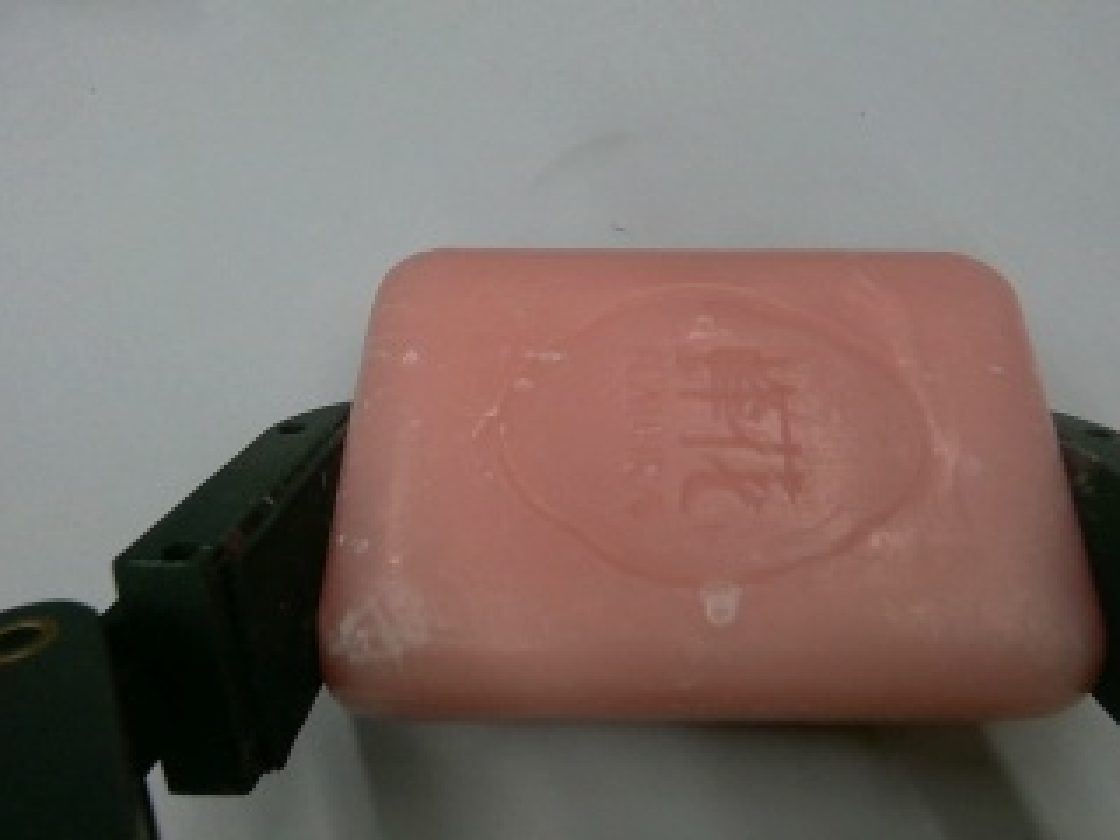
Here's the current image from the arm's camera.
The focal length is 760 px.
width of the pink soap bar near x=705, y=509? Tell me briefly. I'd put it at 1.9 in.
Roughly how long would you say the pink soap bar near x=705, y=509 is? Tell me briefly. 2.8 in end to end.
